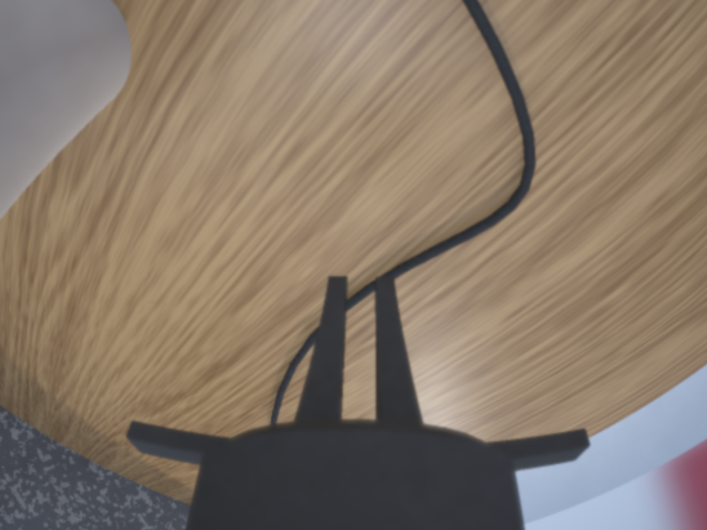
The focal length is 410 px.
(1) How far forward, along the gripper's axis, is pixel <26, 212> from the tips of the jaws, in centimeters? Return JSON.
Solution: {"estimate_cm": 4.8}
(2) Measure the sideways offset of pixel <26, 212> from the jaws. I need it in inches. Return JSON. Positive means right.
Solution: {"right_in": -7.8}
